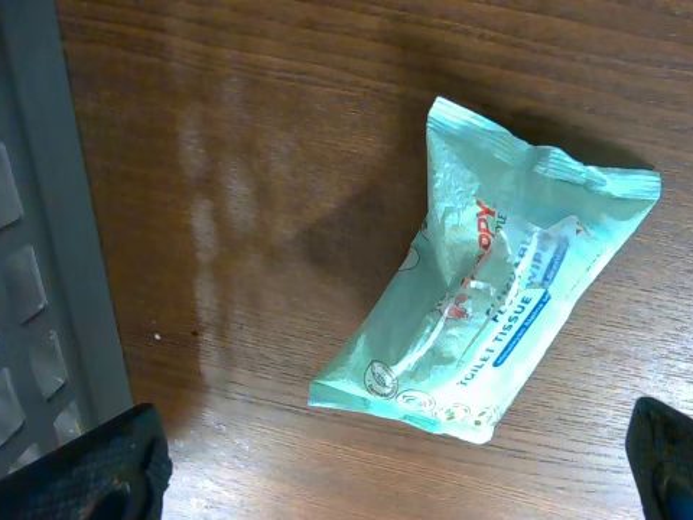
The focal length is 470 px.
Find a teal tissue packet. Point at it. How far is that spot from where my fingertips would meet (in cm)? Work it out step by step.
Where the fingertips would meet: pixel (394, 426), depth ~ 9.5 cm
Teal tissue packet: pixel (534, 214), depth ~ 14.5 cm
Ahead = object depth - fingertip depth = 14.5 - 9.5 = 5.0 cm
Right of the fingertips ~ 4.3 cm
Down from the fingertips ~ -4.8 cm
Total distance = sqrt(ahead**2 + right**2 + down**2) = sqrt(5.0**2 + 4.3**2 + (-4.8)**2) = 8.2 cm
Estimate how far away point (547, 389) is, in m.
0.210
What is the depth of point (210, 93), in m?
0.179
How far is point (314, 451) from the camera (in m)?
0.253
